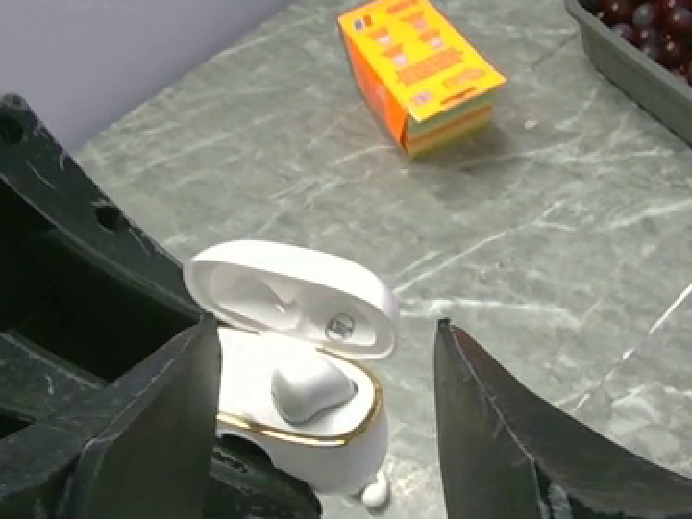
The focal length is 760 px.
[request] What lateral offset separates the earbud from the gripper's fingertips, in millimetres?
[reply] 3 millimetres to the left
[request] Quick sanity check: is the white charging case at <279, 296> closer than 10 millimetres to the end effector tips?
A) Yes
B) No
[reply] B) No
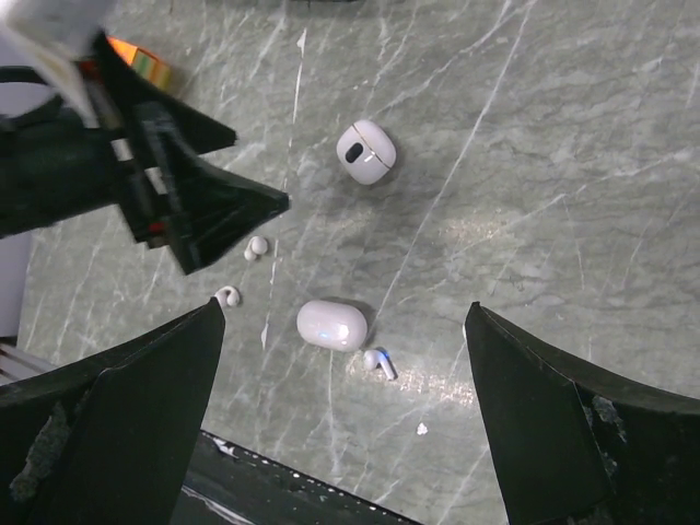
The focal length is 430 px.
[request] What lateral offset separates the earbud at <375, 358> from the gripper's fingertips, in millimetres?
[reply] 19 millimetres to the right
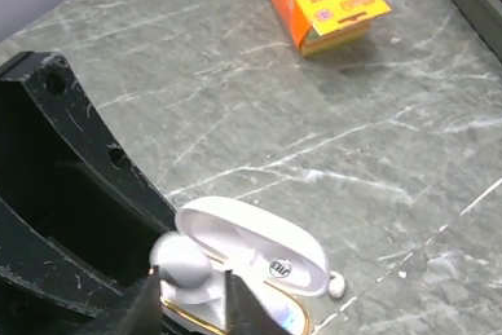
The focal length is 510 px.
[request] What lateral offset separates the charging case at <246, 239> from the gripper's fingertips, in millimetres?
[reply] 17 millimetres to the right
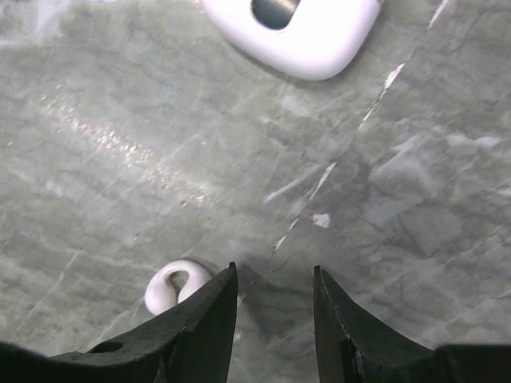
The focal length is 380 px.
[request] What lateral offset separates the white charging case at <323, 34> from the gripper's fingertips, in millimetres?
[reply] 16 millimetres to the right
